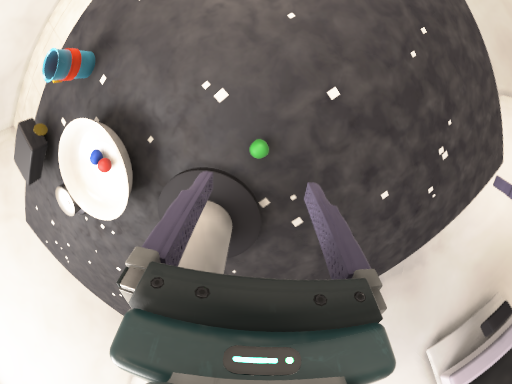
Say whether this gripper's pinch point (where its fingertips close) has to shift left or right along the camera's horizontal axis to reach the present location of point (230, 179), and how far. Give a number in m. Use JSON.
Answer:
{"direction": "left", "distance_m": 0.041}

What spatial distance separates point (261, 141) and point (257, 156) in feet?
0.070

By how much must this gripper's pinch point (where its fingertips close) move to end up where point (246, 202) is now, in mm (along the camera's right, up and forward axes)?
(-18, -22, 138)

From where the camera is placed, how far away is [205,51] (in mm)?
218

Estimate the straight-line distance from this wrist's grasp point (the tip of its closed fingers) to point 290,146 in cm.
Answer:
13.6

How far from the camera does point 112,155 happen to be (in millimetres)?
282

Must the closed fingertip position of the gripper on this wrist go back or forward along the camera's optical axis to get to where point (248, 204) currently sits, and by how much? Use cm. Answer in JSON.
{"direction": "forward", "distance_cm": 14.0}

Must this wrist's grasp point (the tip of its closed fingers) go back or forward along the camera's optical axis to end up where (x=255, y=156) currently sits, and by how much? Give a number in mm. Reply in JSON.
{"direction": "forward", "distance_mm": 98}

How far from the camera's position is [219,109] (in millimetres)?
258

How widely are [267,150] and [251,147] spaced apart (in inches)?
0.87

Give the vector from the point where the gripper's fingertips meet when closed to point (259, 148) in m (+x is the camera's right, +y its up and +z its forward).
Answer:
(0.001, 0.053, 0.090)

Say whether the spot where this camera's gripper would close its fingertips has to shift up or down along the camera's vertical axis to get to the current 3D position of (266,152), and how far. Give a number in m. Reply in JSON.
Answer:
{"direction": "up", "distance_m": 0.049}

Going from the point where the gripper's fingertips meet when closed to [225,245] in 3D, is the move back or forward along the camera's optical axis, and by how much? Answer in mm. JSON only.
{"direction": "forward", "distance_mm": 94}

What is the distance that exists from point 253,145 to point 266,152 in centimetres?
2.0

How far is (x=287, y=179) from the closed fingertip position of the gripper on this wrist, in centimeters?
14.4

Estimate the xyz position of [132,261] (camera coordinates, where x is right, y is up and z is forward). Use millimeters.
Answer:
(-50, -28, 65)

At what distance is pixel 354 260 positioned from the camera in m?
0.083

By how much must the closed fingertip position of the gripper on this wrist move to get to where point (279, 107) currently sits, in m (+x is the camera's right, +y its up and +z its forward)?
(0.029, 0.112, 0.086)

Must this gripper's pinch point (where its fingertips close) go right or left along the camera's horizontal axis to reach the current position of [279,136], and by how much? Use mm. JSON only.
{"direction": "right", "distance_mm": 31}

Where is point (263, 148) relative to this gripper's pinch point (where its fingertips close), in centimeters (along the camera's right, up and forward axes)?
(0.7, 5.3, 9.0)
